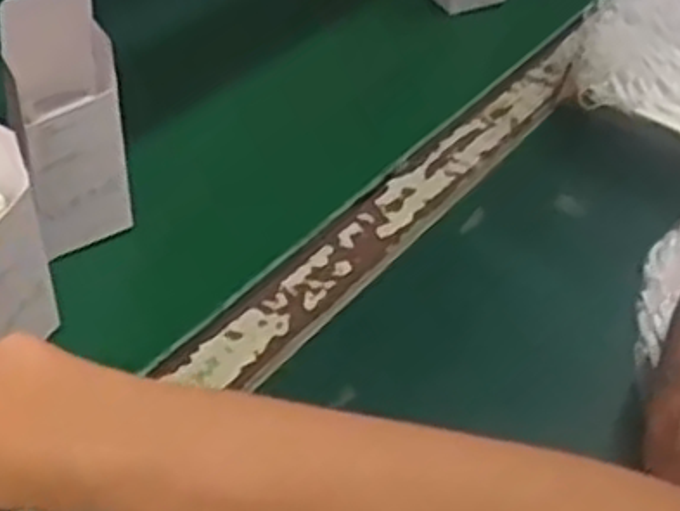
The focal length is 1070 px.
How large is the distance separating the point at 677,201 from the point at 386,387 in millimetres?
251

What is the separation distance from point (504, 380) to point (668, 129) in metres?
0.26

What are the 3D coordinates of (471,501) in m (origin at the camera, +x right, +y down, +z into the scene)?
(0.041, 0.077, 0.342)

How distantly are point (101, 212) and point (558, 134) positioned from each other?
0.32m

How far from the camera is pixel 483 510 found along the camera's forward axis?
340 millimetres

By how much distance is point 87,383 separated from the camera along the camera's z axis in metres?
0.37

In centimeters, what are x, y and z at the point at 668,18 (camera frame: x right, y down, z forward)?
(25.0, -18.0, 82.0)

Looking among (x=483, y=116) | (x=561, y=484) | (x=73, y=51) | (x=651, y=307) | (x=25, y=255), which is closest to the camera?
(x=561, y=484)

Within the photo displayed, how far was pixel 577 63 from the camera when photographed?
78.0cm

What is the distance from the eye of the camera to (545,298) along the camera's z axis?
2.186 feet

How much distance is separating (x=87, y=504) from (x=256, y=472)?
0.188 ft

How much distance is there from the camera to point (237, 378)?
58.9 centimetres

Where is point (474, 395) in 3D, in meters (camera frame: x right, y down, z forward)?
(0.077, 0.080, 0.620)

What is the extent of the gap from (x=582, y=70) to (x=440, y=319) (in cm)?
24.6

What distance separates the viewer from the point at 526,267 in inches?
26.78

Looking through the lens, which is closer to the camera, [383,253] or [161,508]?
[161,508]

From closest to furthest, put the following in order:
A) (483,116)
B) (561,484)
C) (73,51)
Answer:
(561,484), (73,51), (483,116)

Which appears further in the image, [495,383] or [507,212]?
[507,212]

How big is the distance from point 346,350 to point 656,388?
0.552 ft

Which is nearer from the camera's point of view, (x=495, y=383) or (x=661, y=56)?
(x=495, y=383)

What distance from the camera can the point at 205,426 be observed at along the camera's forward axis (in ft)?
1.21

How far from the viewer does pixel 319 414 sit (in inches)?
14.62

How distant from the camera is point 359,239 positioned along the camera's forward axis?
67.9 centimetres
